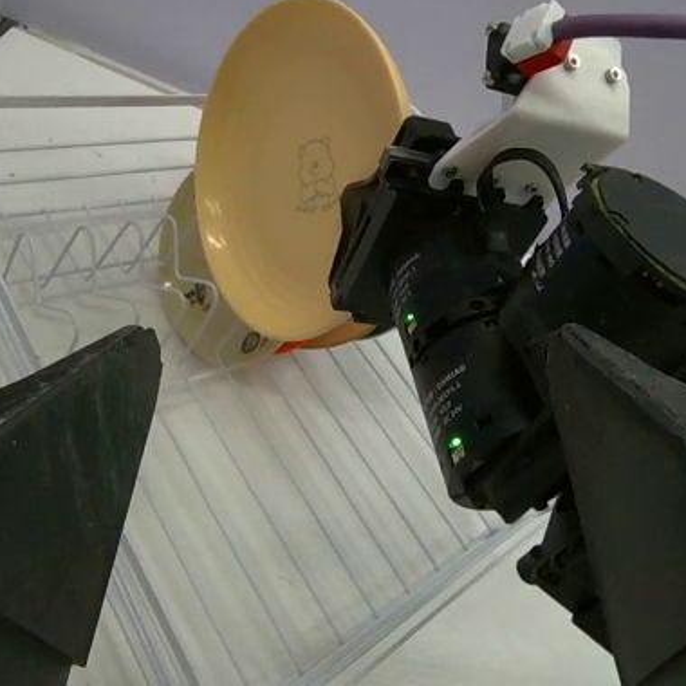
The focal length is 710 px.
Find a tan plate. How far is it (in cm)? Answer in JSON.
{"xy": [305, 109], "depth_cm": 40.7}
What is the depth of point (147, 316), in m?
0.52
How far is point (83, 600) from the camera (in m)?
0.11
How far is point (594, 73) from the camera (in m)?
0.25
